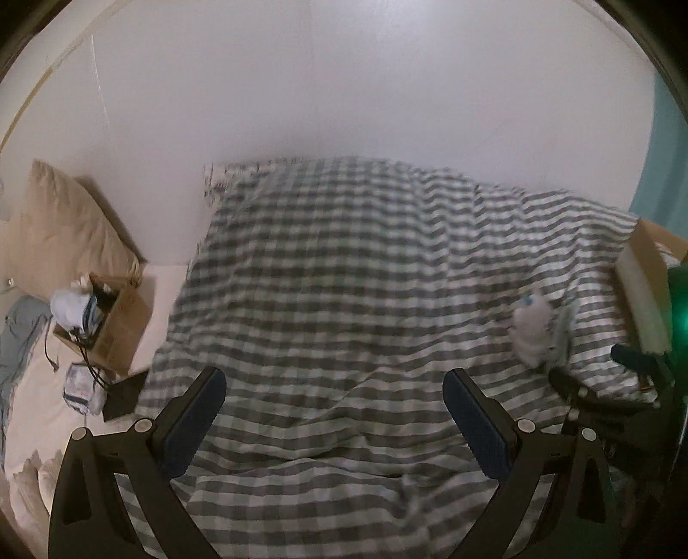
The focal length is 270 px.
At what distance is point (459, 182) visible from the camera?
0.941 ft

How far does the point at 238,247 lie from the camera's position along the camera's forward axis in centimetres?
24.3

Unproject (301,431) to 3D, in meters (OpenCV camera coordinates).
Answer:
(-0.023, 0.093, 0.163)

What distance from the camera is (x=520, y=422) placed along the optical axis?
0.204 ft

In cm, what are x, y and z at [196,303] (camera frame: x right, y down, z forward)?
(-13.8, 1.0, 23.9)

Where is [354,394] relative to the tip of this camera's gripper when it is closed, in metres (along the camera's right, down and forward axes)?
(0.015, 0.037, 0.047)

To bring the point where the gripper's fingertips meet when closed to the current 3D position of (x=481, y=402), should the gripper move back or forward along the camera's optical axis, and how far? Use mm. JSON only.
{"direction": "back", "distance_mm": 54}

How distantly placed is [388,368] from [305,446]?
0.290 ft

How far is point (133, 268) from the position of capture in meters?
0.449

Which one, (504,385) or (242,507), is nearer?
(242,507)

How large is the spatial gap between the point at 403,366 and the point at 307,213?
0.166 m

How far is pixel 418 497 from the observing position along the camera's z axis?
110 mm

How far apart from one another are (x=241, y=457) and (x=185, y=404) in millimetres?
102

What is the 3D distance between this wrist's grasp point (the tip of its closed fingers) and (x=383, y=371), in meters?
0.081

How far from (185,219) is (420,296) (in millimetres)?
433

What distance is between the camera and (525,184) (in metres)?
0.324

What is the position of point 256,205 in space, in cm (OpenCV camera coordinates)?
(-8.0, -9.0, 25.3)

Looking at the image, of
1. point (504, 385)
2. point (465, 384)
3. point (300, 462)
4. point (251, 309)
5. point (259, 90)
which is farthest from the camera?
point (259, 90)

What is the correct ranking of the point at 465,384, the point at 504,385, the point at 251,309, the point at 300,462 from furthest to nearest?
the point at 251,309, the point at 504,385, the point at 300,462, the point at 465,384

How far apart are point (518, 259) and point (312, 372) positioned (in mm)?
247

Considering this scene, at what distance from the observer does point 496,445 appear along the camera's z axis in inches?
2.37

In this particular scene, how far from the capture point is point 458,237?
0.856 ft

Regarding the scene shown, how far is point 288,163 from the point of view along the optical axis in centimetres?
32.5

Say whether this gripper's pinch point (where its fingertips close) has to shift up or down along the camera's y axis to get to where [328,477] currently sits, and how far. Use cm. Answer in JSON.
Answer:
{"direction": "down", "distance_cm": 6.7}

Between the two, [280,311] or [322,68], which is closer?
[280,311]

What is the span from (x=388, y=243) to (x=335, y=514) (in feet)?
0.721

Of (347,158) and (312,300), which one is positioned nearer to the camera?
(312,300)
